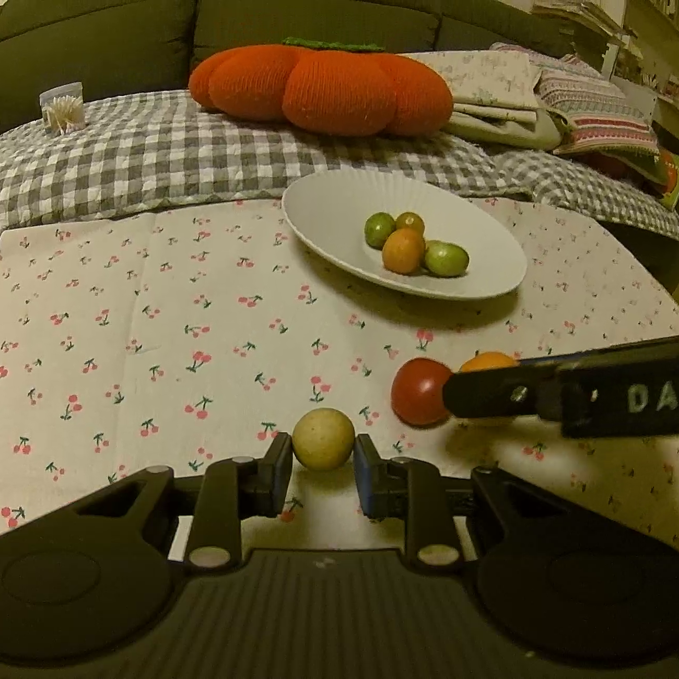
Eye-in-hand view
(1) If the orange pumpkin cushion seen at (x=321, y=90) were laid flat and centered on top of the small yellow fruit seen at (x=324, y=432), would it overhang the edges?
Solution: yes
(2) If each had a box made to fit it snugly and you swapped their boxes, which would not fit in its new box, the orange pumpkin cushion seen at (x=321, y=90) or the small yellow fruit seen at (x=324, y=432)?
Solution: the orange pumpkin cushion
